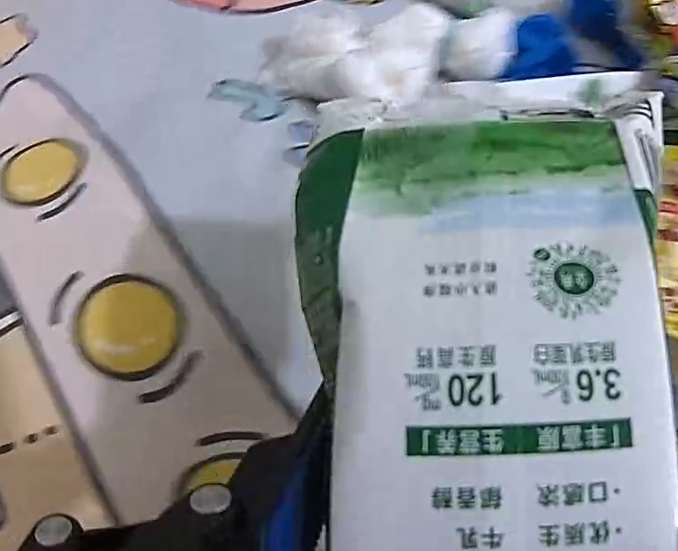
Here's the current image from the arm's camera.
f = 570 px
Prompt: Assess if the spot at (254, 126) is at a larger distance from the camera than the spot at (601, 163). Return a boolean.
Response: True

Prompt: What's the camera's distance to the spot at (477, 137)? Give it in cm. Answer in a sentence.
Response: That's 10.0 cm.

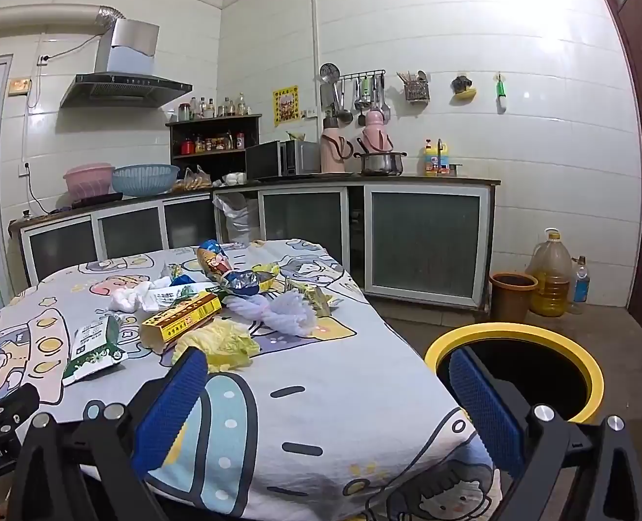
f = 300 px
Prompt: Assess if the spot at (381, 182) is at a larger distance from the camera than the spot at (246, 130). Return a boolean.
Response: False

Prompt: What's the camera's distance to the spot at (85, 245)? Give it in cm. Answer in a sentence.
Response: That's 126.6 cm.

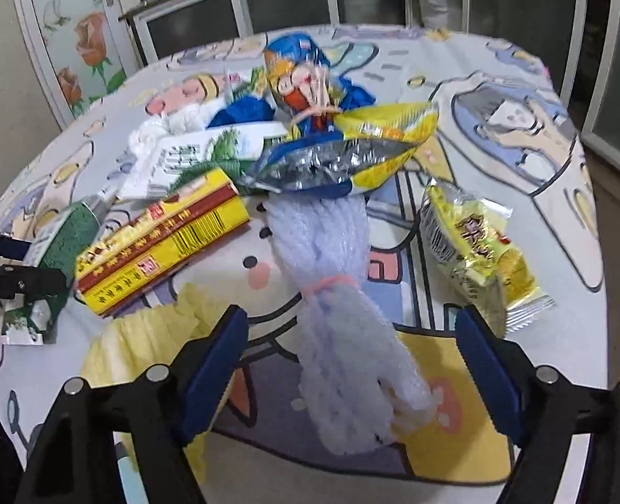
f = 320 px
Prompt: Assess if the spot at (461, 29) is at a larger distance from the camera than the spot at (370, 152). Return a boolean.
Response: True

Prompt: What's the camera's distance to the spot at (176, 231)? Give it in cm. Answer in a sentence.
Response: That's 17.6 cm.

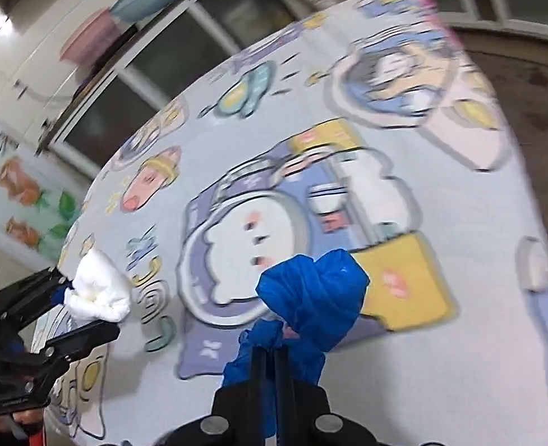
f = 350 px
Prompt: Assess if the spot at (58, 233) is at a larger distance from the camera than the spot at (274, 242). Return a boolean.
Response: True

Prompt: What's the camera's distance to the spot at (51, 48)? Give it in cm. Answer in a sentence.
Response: That's 154.5 cm.

